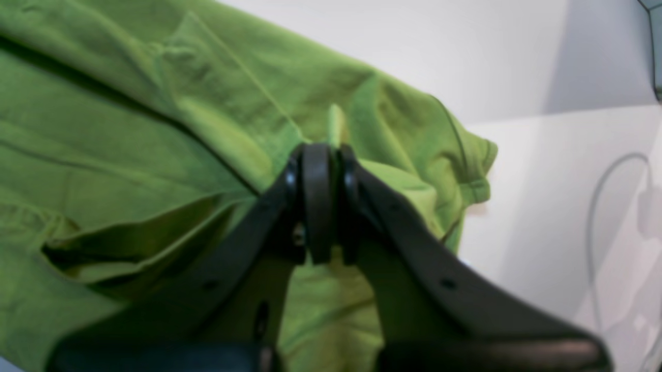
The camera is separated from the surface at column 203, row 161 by 0.15 m.
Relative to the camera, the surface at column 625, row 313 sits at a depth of 0.22 m.
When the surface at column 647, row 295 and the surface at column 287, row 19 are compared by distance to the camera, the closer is the surface at column 287, row 19.
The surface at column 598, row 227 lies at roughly 0.22 m from the camera.
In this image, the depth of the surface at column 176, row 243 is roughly 0.13 m.
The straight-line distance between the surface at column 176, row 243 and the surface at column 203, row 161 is 0.04 m.
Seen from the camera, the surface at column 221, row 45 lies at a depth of 0.14 m.
